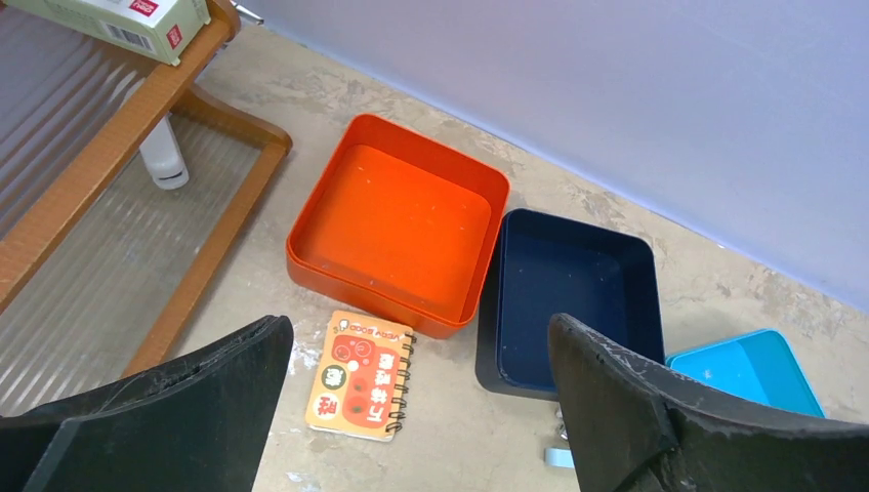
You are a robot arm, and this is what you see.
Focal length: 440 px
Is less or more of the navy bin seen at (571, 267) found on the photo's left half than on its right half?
less
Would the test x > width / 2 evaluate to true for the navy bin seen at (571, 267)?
yes
